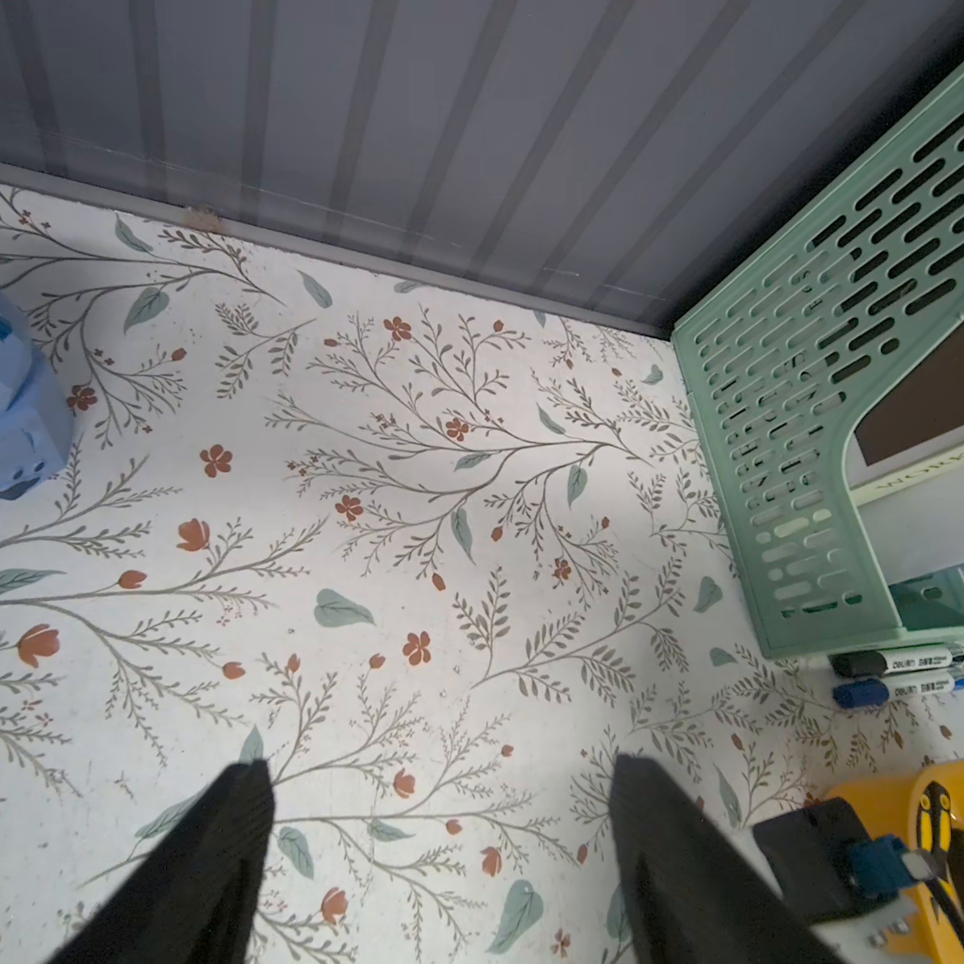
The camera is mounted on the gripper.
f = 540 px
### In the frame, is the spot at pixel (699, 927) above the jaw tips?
no

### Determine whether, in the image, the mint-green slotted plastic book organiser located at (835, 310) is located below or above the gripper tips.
above

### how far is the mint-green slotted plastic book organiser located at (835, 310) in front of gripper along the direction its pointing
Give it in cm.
roughly 28.1cm

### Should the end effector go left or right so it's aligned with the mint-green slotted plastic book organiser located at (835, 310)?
right

